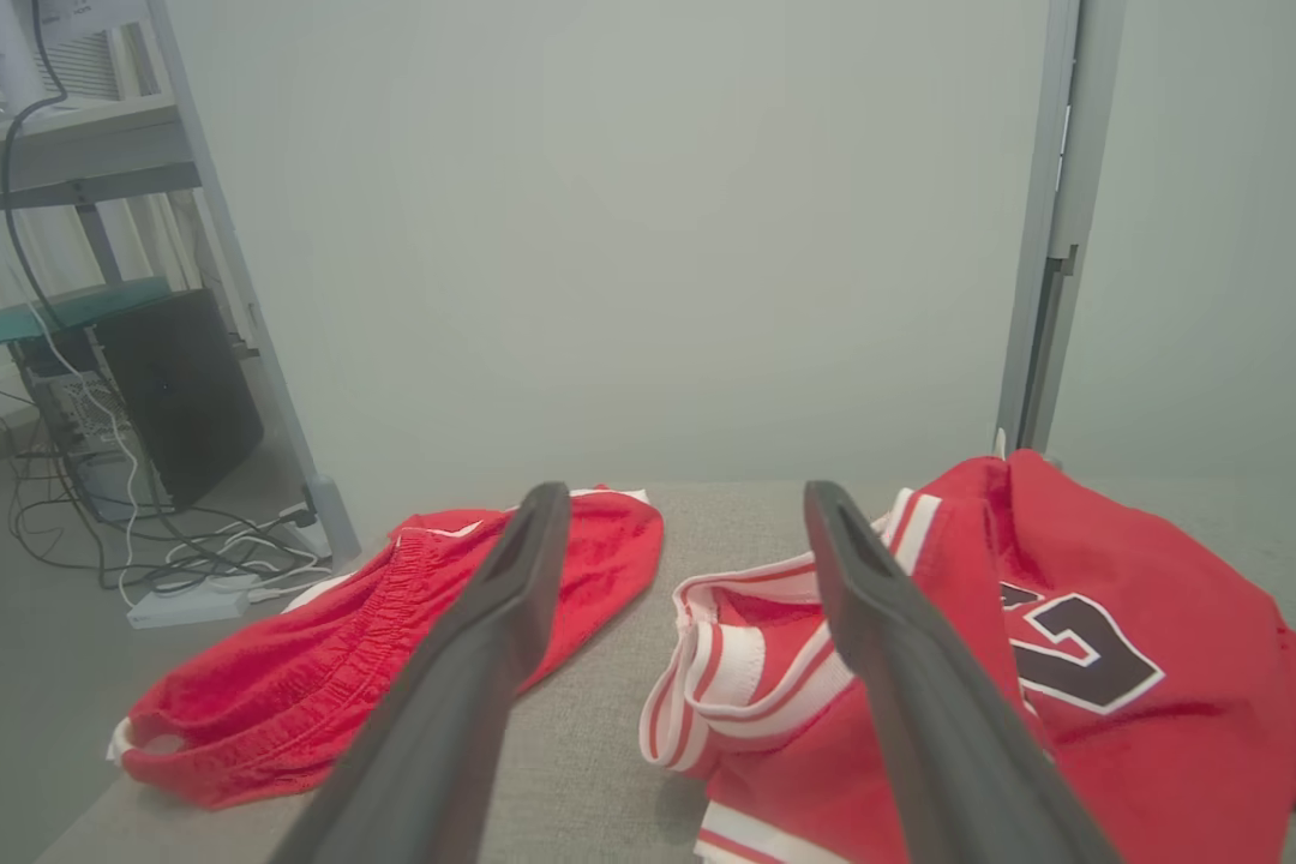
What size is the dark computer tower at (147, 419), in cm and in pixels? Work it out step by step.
Actual span ~ 42.2 cm
Opposite edges: (110, 315), (179, 507)
Apparent span = sqrt((179 - 110)**2 + (507 - 315)**2) = 204 px
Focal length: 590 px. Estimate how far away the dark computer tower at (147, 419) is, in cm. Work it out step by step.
Distance from the camera = focal length * actual span / apparent span = 590 * 42.2 / 204 = 122.0 cm
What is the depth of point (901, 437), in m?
0.761
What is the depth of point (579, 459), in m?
0.810
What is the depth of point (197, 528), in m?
1.198
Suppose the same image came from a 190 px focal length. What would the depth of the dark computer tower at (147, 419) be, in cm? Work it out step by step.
Distance from the camera = focal length * actual span / apparent span = 190 * 42.2 / 204 = 39.3 cm
